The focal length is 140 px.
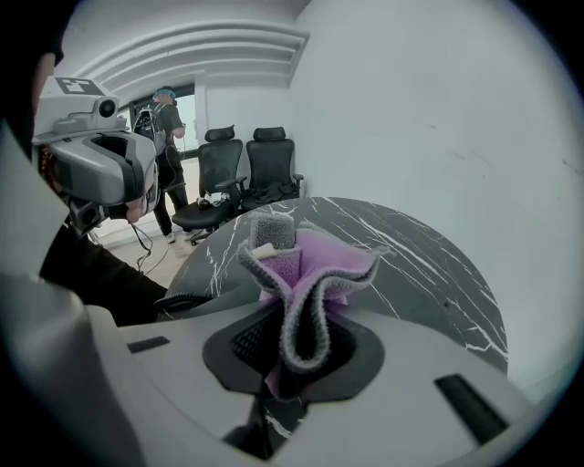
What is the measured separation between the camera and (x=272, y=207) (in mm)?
477

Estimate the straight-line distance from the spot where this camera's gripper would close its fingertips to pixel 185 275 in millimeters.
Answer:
253

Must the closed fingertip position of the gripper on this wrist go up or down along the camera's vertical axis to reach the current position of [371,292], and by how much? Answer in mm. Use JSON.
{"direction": "down", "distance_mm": 53}

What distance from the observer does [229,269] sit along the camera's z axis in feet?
0.832

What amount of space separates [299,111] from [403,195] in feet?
4.033

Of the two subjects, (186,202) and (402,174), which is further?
(186,202)

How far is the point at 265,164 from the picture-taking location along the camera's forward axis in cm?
132.4

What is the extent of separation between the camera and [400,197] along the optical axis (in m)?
0.502

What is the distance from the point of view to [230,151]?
1110 mm

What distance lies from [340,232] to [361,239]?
0.058 metres

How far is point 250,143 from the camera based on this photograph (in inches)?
49.46

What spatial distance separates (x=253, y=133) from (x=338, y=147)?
40.37 inches

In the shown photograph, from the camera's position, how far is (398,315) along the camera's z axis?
0.174 metres

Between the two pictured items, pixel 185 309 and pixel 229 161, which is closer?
pixel 185 309

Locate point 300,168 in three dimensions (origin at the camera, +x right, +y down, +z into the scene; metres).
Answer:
(0.055, -0.652, 1.307)

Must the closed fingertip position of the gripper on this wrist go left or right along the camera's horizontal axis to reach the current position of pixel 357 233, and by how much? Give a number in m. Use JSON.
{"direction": "right", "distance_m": 0.177}

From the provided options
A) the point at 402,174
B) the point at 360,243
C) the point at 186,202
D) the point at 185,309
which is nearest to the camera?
the point at 185,309

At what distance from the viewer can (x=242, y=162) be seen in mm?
1355

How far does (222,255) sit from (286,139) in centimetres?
145.9

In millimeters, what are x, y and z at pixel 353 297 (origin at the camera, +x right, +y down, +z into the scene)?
(98, 110, 209)

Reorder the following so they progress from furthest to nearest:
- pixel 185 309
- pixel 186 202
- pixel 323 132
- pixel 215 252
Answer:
pixel 186 202, pixel 323 132, pixel 215 252, pixel 185 309

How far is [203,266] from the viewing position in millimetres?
253

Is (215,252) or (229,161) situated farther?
(229,161)

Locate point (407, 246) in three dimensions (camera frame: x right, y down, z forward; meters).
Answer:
(0.301, 0.037, 0.308)

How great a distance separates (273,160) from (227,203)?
0.646 metres

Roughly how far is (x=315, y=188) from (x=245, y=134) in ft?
3.236

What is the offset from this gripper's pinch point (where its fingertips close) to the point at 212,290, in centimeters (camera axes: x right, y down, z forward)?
(-14.0, 4.9, 10.5)
